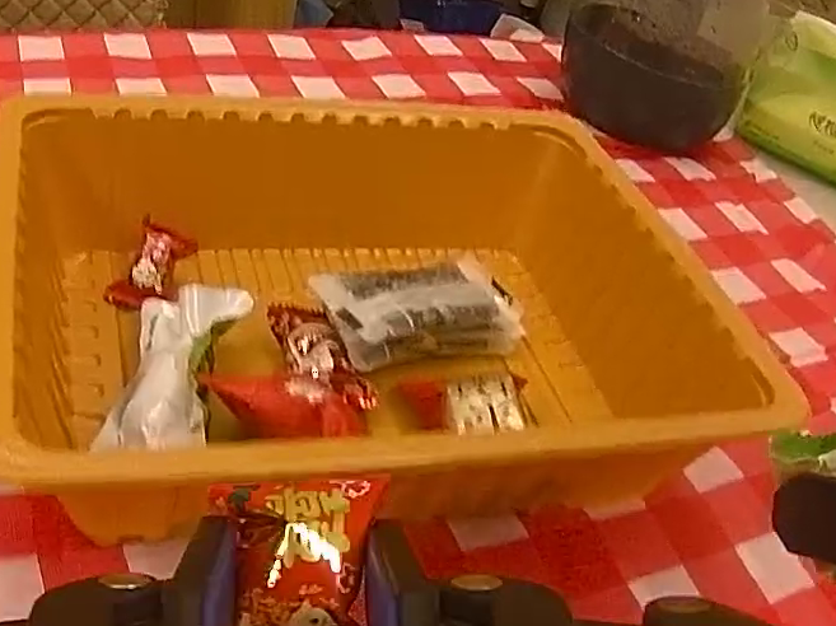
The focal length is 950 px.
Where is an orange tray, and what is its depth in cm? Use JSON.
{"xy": [636, 361], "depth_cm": 37.1}
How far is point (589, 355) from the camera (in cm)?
39.7
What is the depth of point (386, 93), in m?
0.58
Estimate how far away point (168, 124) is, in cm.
39.1
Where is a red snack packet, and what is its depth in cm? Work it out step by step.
Pixel: (149, 276)
Edge pixels: (130, 308), (172, 231)
Size in pixels = √((172 − 130)² + (308 − 231)²) = 88 px
Real size ≈ 3.6 cm
Distance from the camera = focal length × real size / size in pixels = 950 × 3.6 / 88 = 38.9 cm
